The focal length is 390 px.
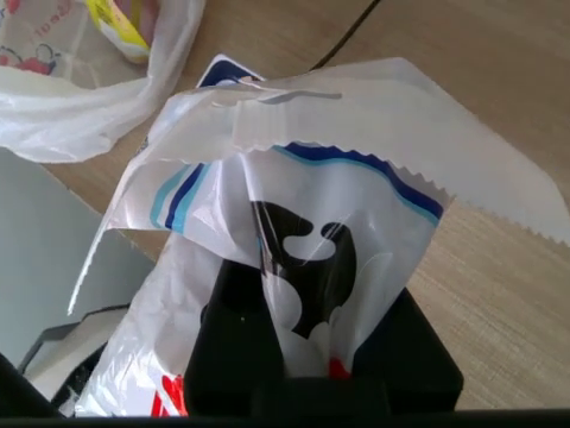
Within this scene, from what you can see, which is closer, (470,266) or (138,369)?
(138,369)

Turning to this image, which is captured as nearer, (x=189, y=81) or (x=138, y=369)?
(x=138, y=369)

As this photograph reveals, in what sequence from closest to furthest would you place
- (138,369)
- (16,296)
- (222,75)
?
(138,369)
(222,75)
(16,296)

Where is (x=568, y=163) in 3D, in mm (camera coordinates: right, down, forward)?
(244, -44, 351)

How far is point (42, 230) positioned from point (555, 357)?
4.185ft

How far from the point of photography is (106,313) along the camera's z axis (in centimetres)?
108.4

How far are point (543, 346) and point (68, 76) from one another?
517mm

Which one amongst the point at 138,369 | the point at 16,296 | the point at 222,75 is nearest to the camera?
the point at 138,369

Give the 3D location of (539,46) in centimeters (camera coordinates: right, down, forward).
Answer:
(23.3, -15.3, 37.0)

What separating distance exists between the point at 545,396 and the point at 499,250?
11.7 cm

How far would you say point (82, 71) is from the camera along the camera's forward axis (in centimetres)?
40.4

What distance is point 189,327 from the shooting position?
10.4 cm

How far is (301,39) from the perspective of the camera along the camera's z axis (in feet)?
1.288

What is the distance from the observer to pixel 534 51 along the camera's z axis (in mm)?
369

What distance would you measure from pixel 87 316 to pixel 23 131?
90.7 cm

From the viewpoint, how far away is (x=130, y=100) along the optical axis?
1.113 ft

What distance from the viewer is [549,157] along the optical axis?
353mm

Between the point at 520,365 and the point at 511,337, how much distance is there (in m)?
0.022

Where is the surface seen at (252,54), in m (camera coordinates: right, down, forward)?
(-0.034, -0.164, 0.396)

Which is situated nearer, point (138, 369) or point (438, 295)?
point (138, 369)

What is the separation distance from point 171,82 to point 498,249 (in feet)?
1.108

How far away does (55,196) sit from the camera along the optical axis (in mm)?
1175

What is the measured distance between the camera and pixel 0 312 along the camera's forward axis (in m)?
1.098
